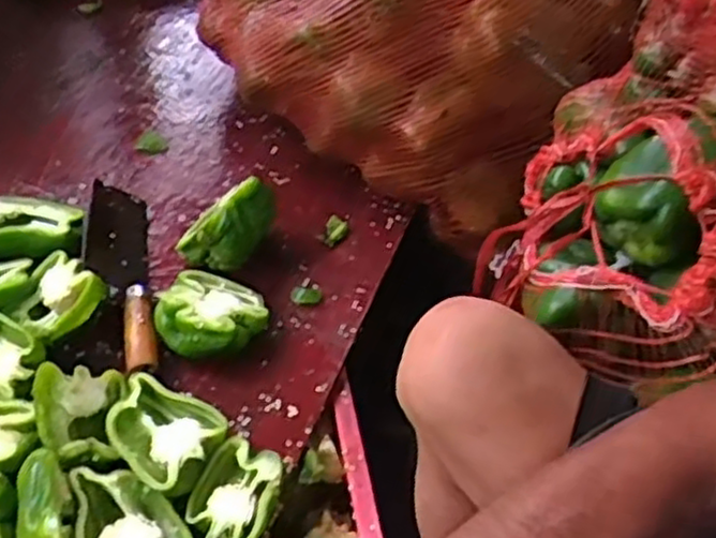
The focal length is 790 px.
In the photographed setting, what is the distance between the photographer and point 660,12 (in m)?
0.79

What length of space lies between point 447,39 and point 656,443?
467 millimetres

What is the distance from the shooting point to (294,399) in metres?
0.67

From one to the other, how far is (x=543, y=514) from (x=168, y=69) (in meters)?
0.73

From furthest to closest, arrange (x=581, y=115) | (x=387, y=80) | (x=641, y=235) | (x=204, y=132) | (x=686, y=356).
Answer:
(x=204, y=132) → (x=387, y=80) → (x=581, y=115) → (x=641, y=235) → (x=686, y=356)

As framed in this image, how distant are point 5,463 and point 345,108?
42.5 cm

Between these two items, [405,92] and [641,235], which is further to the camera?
[405,92]

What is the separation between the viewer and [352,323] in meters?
0.72

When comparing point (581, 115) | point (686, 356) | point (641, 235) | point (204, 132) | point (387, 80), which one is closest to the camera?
point (686, 356)

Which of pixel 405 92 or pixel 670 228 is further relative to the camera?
pixel 405 92

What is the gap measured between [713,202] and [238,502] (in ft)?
1.29

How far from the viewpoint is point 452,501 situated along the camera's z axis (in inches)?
20.95

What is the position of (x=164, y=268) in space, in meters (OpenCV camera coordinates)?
(-0.183, 0.000, 0.743)

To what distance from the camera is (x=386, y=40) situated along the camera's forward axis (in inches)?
28.74

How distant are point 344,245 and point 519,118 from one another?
20.7cm

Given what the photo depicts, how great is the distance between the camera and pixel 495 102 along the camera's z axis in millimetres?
731

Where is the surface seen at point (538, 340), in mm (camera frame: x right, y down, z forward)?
(107, 42, 466)

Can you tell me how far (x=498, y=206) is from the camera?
0.74m

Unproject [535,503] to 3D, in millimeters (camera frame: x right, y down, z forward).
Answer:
(87, 115, 385)

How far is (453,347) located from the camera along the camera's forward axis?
1.492ft

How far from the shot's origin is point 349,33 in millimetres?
734

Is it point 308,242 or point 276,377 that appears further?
point 308,242

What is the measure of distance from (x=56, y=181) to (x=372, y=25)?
0.36 m
